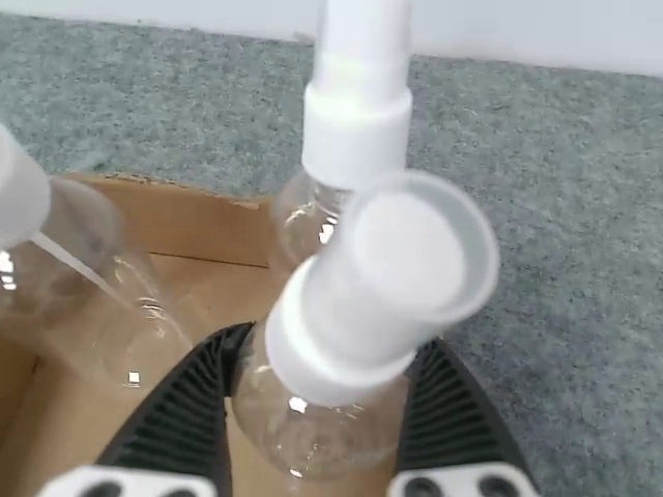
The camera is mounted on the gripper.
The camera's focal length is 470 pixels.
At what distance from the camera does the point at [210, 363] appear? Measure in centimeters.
Around 11 cm.
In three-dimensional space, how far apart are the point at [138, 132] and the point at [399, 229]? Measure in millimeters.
Straight line: 274 mm.
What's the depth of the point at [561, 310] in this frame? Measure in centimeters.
The point at [561, 310] sits about 25 cm away.
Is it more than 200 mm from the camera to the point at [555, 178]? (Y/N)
Y
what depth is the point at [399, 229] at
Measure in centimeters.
7 cm or so.
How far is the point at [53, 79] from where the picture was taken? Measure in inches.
It's roughly 12 in from the lens.
